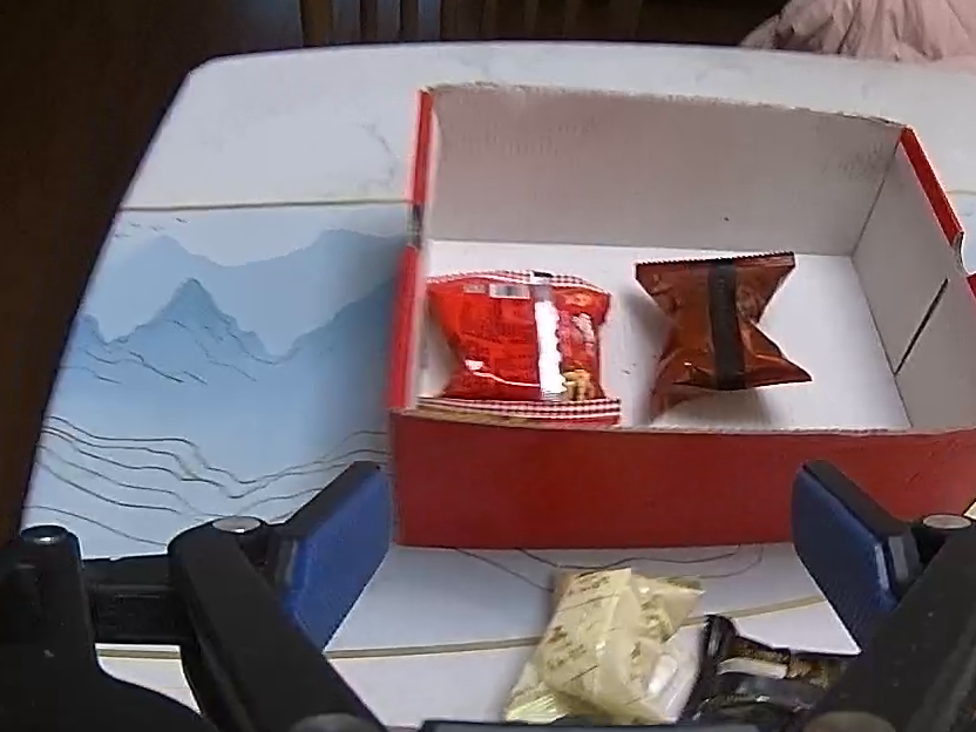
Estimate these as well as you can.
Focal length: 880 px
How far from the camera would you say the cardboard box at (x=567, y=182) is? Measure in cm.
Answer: about 50 centimetres
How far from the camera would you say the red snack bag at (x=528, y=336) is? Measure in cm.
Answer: about 44 centimetres
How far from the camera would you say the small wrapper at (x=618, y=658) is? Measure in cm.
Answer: about 31 centimetres
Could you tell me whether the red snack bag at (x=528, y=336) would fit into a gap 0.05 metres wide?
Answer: no
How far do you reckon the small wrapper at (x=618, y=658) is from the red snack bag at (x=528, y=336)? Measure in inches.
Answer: about 7 inches
